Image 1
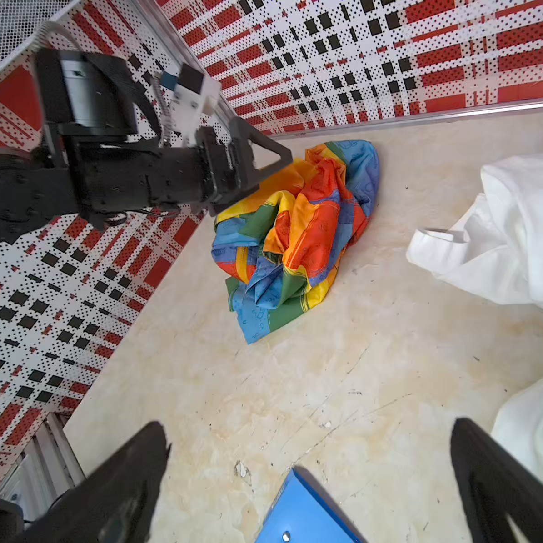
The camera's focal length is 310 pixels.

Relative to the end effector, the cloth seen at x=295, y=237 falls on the left.
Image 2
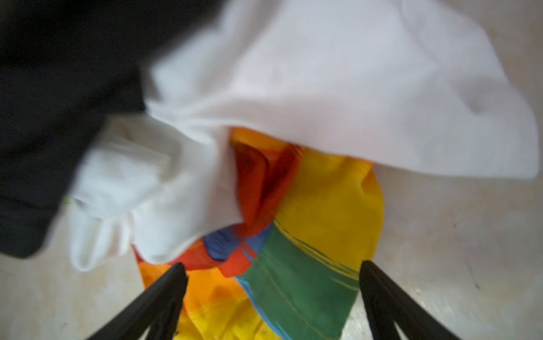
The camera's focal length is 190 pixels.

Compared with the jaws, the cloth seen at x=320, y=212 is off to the right.
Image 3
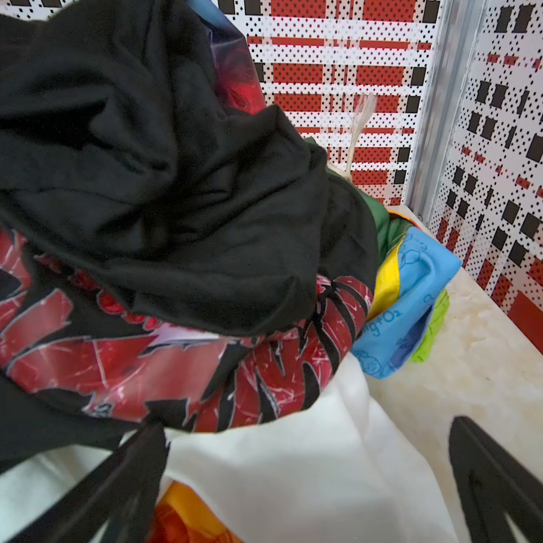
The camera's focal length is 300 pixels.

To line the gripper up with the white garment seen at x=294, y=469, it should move 1 centimeter to the left and 7 centimeters down.
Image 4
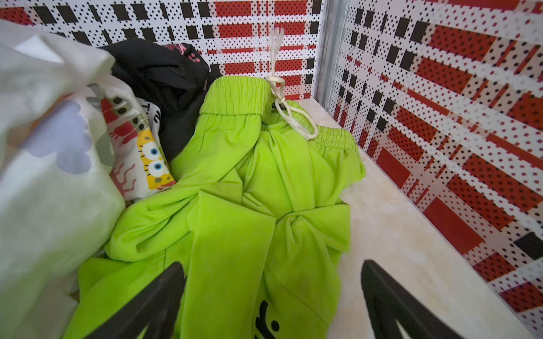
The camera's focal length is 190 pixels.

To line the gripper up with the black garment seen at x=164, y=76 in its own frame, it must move 7 centimeters up.
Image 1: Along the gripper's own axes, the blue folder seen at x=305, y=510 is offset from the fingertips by 0 centimeters to the left, 25 centimeters down and 10 centimeters forward.
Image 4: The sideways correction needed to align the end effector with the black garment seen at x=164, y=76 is 13 centimeters to the left.
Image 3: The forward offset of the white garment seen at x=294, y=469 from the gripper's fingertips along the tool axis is 3 centimeters.
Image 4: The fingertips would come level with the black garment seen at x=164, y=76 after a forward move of 18 centimeters.
